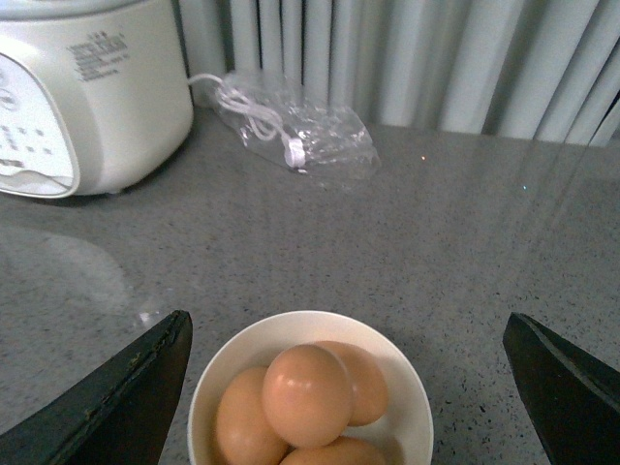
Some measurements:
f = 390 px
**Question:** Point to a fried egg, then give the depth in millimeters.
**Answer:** not in view

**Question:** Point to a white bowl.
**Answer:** (226, 351)

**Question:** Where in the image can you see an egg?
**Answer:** (307, 391)

